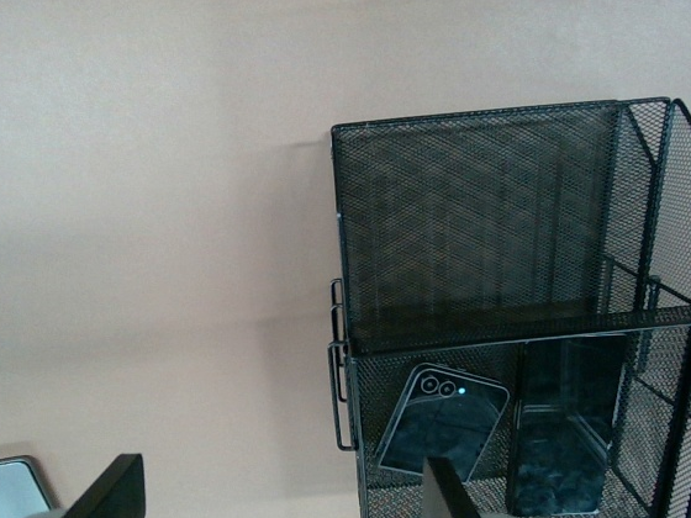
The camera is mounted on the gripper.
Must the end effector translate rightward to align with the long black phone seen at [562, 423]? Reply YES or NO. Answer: YES
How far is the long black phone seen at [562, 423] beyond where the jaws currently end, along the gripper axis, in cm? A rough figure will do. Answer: 17 cm from the fingertips.
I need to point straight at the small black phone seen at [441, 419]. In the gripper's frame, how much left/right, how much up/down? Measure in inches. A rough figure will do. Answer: Go 4 in right and 2 in down.
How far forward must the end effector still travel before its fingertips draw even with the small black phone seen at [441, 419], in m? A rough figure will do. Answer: 0.17 m forward.
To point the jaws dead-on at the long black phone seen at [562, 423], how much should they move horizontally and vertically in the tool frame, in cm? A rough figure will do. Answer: Move the gripper 19 cm right and 5 cm down.
